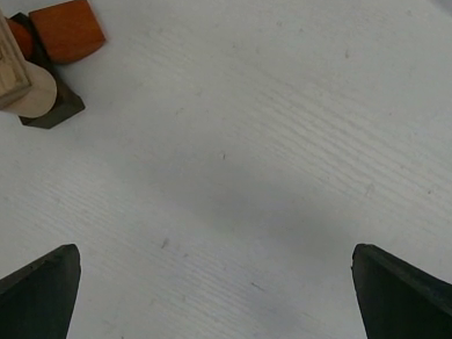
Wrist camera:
After a quarter turn to the left, which edge would the orange-brown block seen at 67,26 be closer to, the top or bottom?
bottom
Should a centred tool travel away from or towards the right side of the frame to grab the dark block seen at 70,103?
away from
If a horizontal line sweeps down the photo from its top edge, which would it touch first, the orange-brown block seen at 67,26 or the dark block seen at 70,103?
the orange-brown block
In normalised coordinates running from -1 at the left edge to +1 at the right edge, is the dark block seen at 70,103's horizontal coordinate positive or negative?
negative
